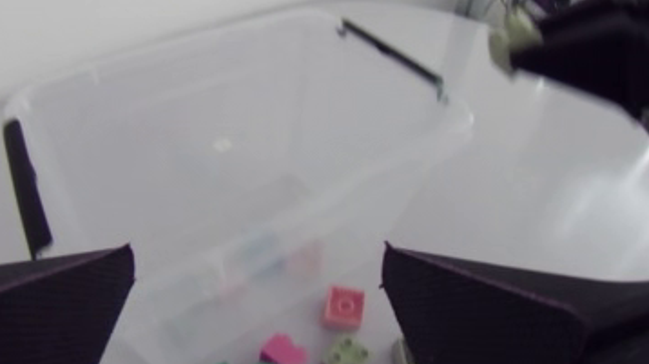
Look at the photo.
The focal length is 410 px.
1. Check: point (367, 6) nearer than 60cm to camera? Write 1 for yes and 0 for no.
0
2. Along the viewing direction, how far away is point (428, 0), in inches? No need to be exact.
32in
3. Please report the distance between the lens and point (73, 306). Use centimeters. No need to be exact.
7cm
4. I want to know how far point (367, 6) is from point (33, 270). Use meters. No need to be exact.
0.79m
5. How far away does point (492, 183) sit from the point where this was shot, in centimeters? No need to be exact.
52cm
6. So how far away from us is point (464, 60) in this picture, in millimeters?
815mm
